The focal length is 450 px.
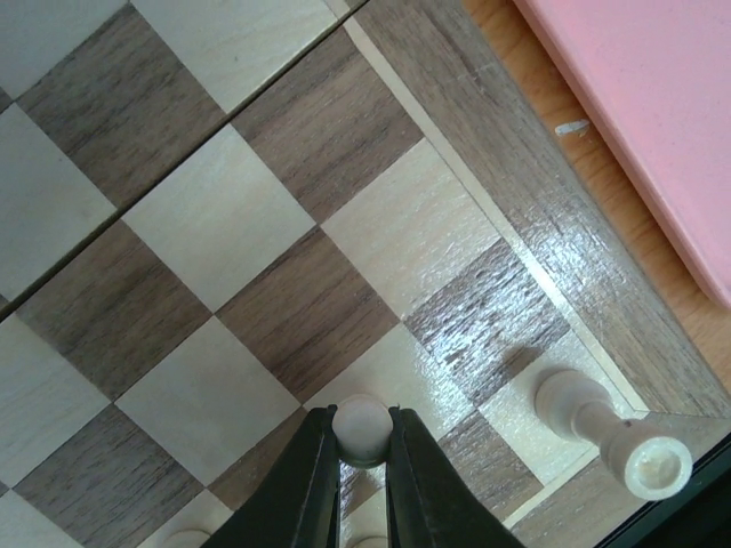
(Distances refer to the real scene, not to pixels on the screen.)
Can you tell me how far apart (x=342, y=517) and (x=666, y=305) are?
98 millimetres

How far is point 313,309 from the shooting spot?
102 millimetres

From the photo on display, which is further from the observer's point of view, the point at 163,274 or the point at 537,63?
the point at 537,63

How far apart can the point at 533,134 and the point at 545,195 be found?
14 mm

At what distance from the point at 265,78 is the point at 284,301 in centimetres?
4.8

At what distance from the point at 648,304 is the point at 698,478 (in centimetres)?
11.2

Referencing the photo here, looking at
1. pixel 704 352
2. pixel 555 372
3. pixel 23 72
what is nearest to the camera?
pixel 23 72

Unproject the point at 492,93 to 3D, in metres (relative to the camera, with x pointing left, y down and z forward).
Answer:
(-0.029, -0.041, 0.099)

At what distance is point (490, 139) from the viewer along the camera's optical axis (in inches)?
3.94

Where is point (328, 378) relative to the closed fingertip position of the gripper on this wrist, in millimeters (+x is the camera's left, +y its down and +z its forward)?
(8, -10, 9)

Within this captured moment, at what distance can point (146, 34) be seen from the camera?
0.089m

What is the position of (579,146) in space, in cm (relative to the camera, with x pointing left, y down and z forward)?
(-6.3, -3.7, 12.8)

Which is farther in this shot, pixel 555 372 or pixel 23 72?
pixel 555 372

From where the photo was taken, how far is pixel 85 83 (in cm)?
9.0

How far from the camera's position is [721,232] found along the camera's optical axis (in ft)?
0.437

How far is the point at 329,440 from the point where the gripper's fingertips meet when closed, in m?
0.020

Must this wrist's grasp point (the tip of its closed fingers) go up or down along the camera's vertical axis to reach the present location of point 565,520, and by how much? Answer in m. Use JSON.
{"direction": "down", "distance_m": 0.031}

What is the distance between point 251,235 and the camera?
98 millimetres

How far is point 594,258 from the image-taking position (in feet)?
0.352

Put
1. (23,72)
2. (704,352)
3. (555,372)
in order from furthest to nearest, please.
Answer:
(704,352)
(555,372)
(23,72)

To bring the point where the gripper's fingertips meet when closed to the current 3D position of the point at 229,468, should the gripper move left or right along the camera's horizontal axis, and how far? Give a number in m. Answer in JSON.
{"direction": "left", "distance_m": 0.032}

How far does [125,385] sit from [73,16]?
7.7 centimetres

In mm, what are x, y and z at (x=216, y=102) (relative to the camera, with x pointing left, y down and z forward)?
(30, -36, 93)

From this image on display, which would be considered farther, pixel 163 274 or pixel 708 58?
pixel 708 58

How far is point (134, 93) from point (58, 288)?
0.145 feet

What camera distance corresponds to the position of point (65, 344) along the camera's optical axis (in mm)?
97

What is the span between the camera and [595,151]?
129mm
